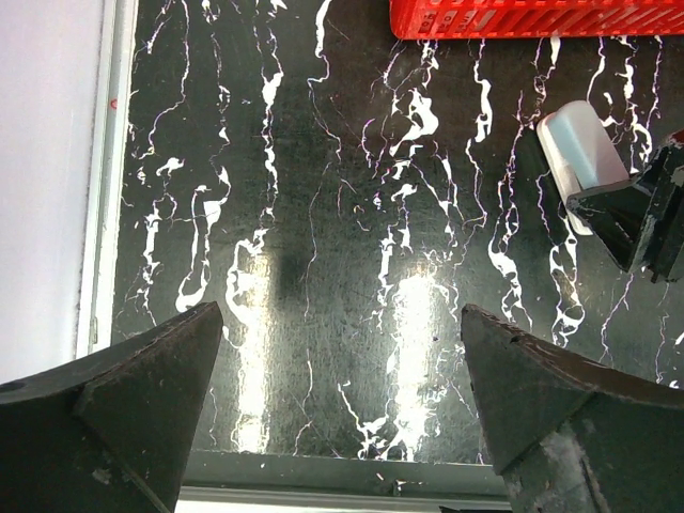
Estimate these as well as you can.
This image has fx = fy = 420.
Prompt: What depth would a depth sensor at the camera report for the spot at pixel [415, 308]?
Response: 34.8 centimetres

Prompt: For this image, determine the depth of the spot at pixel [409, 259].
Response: 34.7 centimetres

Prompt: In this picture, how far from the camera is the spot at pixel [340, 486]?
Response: 35.9 centimetres

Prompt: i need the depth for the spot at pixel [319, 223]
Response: 34.2 centimetres

